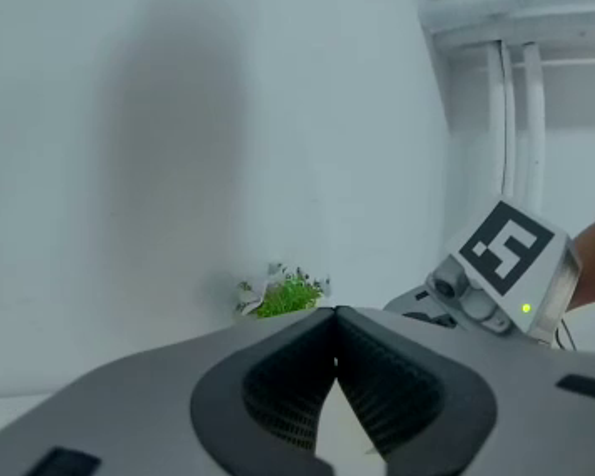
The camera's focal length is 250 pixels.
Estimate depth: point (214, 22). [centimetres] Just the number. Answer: 33.9
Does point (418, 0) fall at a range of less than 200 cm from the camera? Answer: Yes
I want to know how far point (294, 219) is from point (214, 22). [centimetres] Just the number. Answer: 41.9
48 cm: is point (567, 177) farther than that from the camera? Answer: Yes
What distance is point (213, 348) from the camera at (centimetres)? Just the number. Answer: 8.6
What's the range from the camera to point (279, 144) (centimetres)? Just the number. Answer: 49.3
